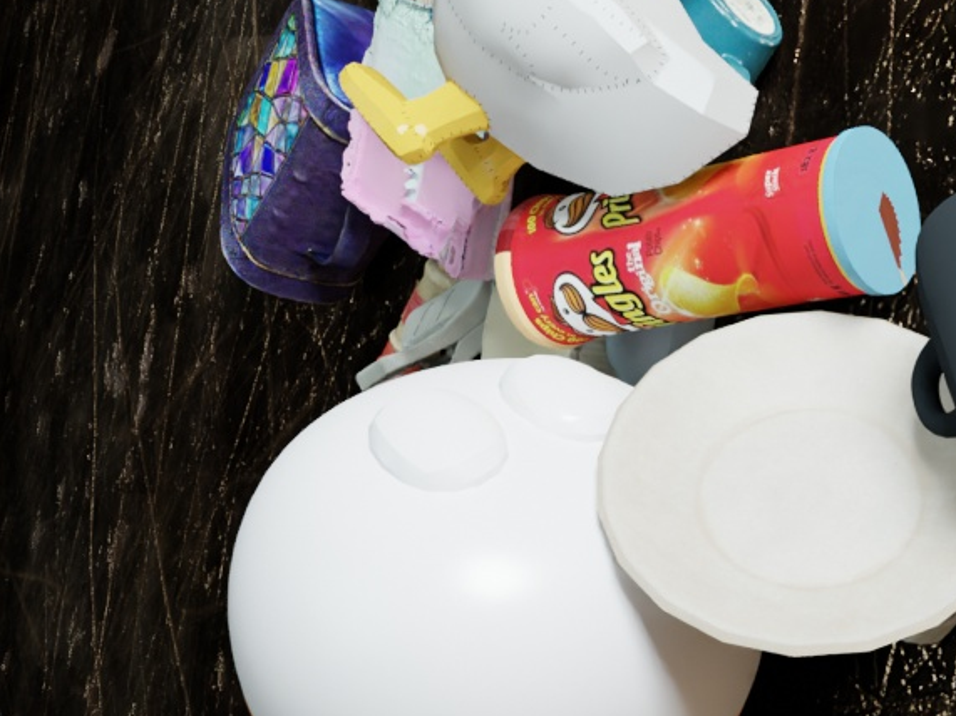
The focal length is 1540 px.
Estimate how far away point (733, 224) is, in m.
0.748
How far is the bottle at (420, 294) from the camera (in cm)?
116.0
